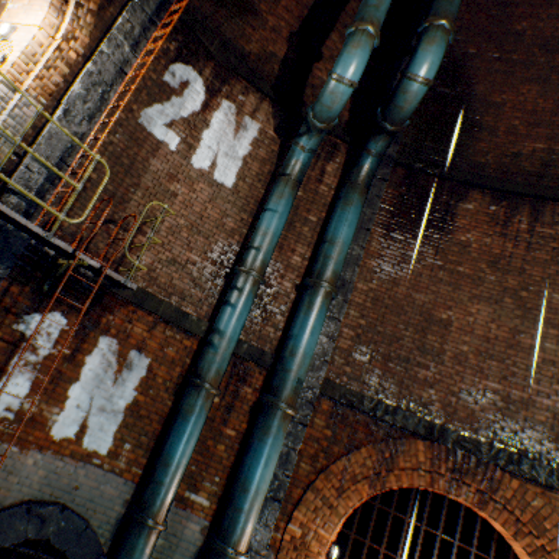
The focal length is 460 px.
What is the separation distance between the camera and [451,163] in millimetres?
10081

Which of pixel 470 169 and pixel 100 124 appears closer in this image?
pixel 100 124

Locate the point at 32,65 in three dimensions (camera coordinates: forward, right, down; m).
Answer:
(6.04, -3.63, -3.14)

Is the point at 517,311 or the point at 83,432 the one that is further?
the point at 517,311

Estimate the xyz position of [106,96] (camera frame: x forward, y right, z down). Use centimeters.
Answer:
(684, -280, -296)

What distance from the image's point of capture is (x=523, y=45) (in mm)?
10201

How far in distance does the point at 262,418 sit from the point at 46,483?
3.34m

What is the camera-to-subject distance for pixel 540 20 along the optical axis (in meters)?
10.1

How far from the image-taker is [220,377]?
7632mm

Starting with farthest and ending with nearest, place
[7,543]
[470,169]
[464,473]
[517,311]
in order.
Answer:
[470,169], [517,311], [464,473], [7,543]

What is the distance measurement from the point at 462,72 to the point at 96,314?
9.25 m

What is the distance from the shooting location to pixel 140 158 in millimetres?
7613

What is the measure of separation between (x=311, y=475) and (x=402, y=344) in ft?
9.06

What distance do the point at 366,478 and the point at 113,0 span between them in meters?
8.92

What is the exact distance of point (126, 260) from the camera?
7.50m

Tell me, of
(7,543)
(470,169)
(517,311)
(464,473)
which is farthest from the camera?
(470,169)

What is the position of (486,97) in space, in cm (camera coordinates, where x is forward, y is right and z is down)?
(1030, 442, -401)

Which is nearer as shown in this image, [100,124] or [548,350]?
[100,124]

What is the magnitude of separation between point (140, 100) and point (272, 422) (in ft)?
19.1

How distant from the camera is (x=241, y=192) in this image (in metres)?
8.79

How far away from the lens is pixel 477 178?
9.85 metres

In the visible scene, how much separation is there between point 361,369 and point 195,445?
318cm

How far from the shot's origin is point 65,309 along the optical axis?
22.6ft
